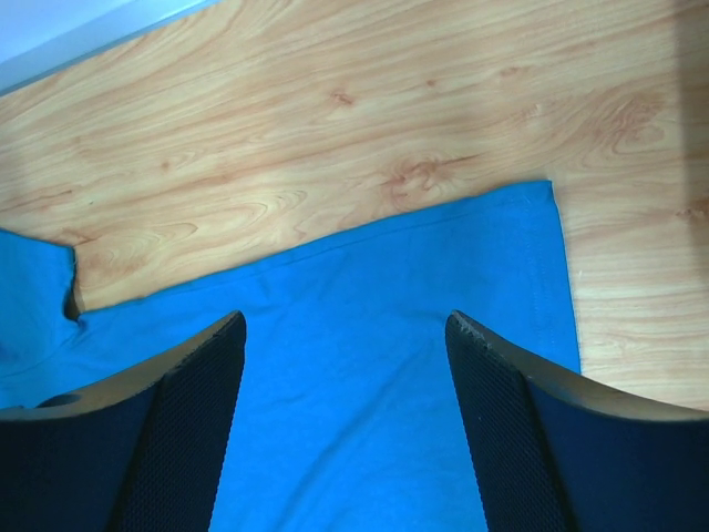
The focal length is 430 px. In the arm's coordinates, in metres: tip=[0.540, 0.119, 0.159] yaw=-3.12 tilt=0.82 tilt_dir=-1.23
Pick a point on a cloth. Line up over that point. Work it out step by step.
Cloth: pixel (348, 437)
Spot straight below the gripper: (416, 276)
Offset right in the picture ≈ -0.048 m
Offset up in the picture ≈ -0.118 m
Picture right, in the arm's axes = (cos(yaw), sin(yaw)) = (cos(-3.12), sin(-3.12)) = (-1.000, -0.022)
Picture up, in the arm's axes = (-sin(yaw), cos(yaw)) = (0.022, -1.000)
Move = offset right × picture right + offset up × picture up = -0.048 × (-1.000, -0.022) + (-0.118) × (0.022, -1.000) = (0.045, 0.119) m
Target = tip + move = (0.540, 0.119) + (0.045, 0.119) = (0.585, 0.238) m
Distance to move = √(0.045² + 0.119²) = 0.127 m
Lined up before moving (within 0.02 m)? 0.127 ≥ 0.02, so no
